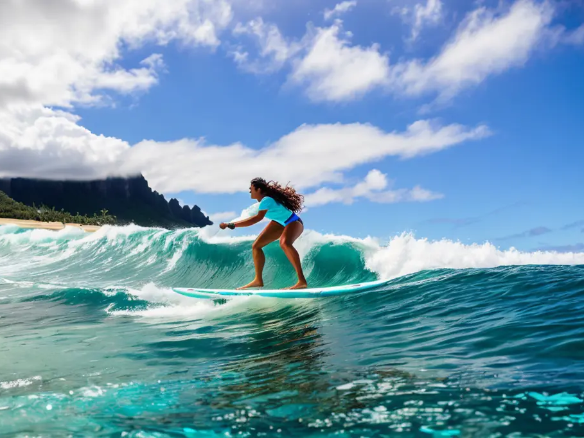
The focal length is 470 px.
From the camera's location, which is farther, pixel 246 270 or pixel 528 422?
pixel 246 270

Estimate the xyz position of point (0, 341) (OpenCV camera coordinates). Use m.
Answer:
(-3.49, 1.47, 5.64)

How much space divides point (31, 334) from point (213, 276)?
22.4ft

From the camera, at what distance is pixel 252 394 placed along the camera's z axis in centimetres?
326

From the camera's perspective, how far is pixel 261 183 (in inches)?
311

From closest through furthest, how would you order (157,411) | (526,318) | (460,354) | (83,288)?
(157,411)
(460,354)
(526,318)
(83,288)

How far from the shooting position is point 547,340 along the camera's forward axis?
402cm

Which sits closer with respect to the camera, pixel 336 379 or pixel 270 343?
pixel 336 379

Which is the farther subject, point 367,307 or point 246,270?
point 246,270

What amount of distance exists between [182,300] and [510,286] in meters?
5.14

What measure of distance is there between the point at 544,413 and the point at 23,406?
3.41m

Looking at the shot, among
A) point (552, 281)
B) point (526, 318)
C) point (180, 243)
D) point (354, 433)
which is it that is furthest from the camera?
point (180, 243)

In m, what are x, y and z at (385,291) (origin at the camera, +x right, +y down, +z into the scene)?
(1.37, 1.07, 6.99)

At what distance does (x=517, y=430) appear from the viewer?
252 cm

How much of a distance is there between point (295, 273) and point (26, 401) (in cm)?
831

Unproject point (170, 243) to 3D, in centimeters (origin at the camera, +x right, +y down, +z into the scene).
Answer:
(-415, 85, 1616)

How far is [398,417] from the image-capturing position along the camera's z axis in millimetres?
2748

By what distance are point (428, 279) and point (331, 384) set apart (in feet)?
14.5

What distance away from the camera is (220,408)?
3.07m

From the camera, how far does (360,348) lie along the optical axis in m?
4.35

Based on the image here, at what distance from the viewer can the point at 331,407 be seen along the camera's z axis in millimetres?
2920

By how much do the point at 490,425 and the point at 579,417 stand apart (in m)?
0.51

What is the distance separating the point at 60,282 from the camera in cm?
1321
